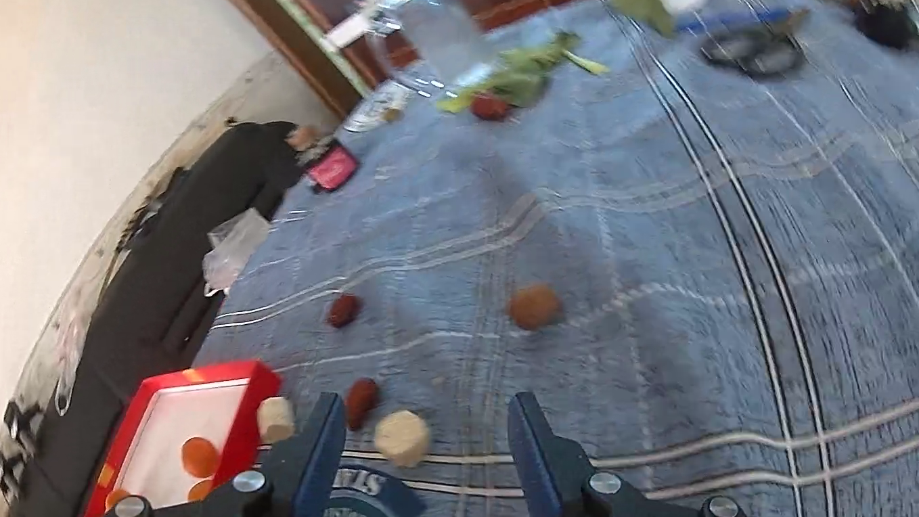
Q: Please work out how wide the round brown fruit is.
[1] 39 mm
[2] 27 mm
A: 2
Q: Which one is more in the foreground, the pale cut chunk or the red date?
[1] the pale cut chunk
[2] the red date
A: 1
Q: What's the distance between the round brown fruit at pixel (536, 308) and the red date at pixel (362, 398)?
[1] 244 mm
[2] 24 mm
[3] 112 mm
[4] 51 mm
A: 3
